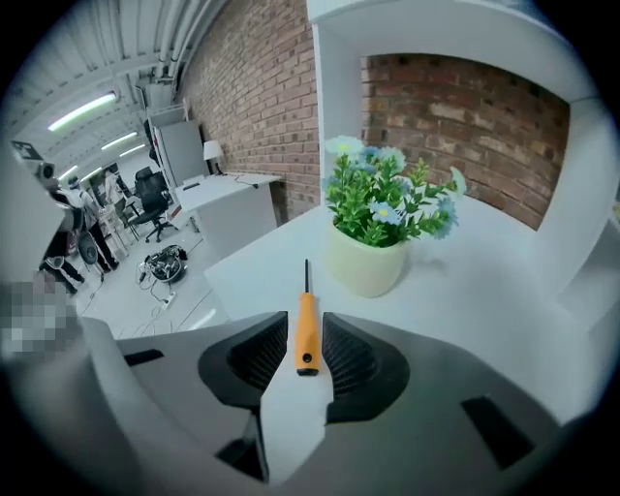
Operator: Compare the depth of the screwdriver @ [306, 333] and the plant pot @ [373, 261]; which is closer to the camera?
Robot: the screwdriver
Operator: In this image, is the point at [232, 154] over 80 cm away from the camera? (Y/N)
Robot: Y
Operator: Please identify which of the point at [263, 227] and the point at [216, 251] is nearest the camera.
Robot: the point at [216, 251]
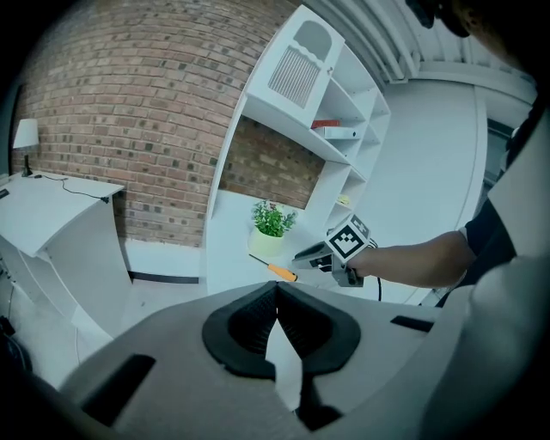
Operator: Compare the depth of the screwdriver @ [281, 271] and the point at [290, 175]; which is closer to the camera?
Robot: the screwdriver @ [281, 271]
Operator: In this image, is the point at [274, 239] over 100 cm away from the camera? (Y/N)
Robot: N
Operator: Please identify which of the point at [204, 128] and the point at [384, 198] is nearest the camera.
Robot: the point at [204, 128]
